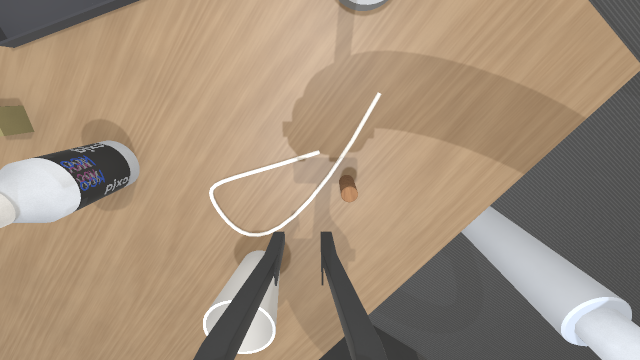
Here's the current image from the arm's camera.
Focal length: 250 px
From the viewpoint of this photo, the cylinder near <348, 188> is 25.5 centimetres away.
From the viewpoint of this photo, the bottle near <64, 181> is 20.9 centimetres away.
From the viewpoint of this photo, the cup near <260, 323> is 28.7 centimetres away.
